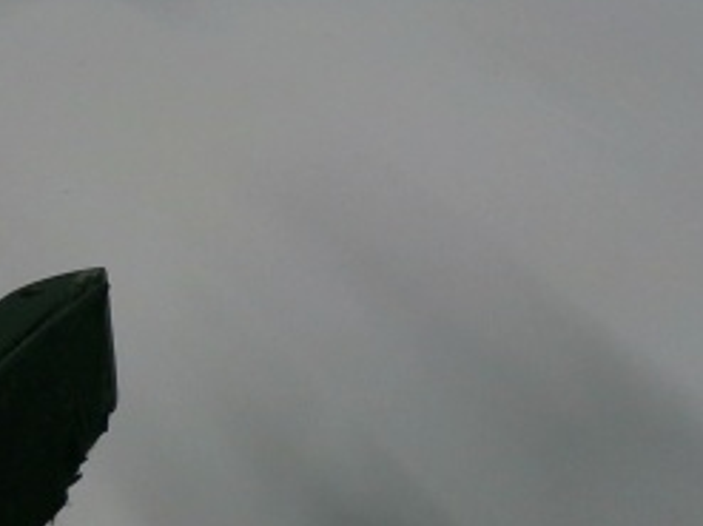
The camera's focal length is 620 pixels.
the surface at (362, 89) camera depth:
24.2 cm
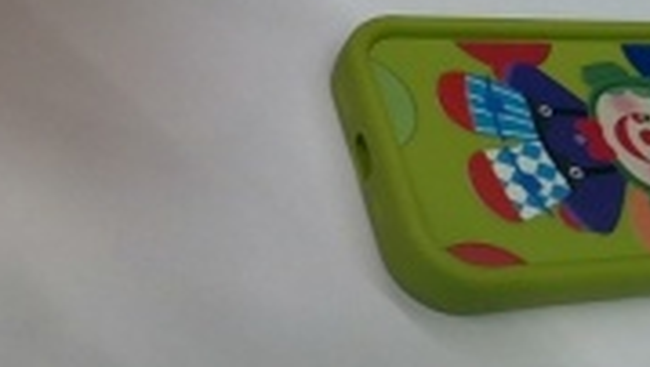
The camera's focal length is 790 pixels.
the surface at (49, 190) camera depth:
15.6 cm
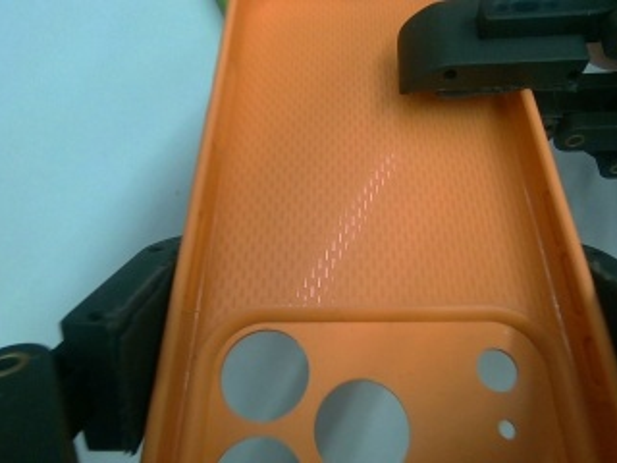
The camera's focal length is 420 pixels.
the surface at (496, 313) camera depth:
8.0 cm
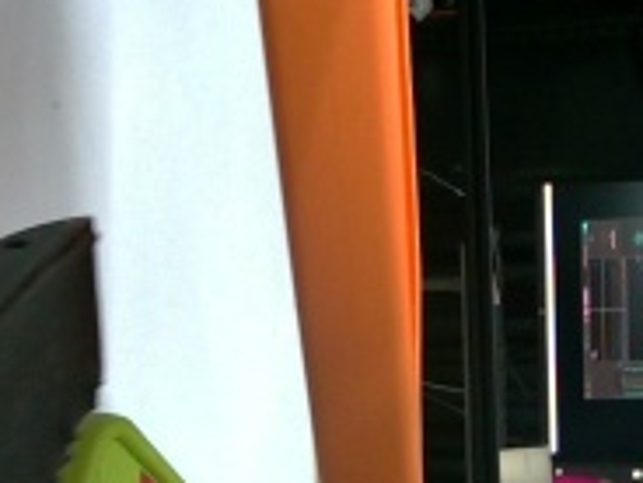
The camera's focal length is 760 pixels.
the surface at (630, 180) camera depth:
176.9 cm
